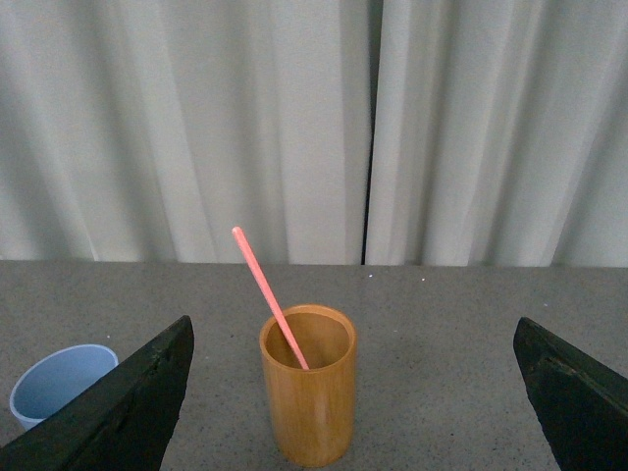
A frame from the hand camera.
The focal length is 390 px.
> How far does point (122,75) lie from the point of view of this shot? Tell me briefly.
The distance from the camera to point (122,75) is 54.3 cm.
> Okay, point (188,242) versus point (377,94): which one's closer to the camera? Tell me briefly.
Weighing point (188,242) against point (377,94) for camera distance, the nearer is point (377,94).
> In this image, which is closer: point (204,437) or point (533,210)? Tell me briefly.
Of point (204,437) and point (533,210), the lower depth value goes to point (204,437).
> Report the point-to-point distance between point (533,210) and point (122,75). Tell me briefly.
Measured in 3D, the distance from point (533,210) to point (122,75) is 63.3 cm.
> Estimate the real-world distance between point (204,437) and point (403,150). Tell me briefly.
The 3D distance between point (204,437) and point (403,150) comes to 42.2 cm.
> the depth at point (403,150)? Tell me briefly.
The distance between the lens and point (403,150) is 53.7 cm.
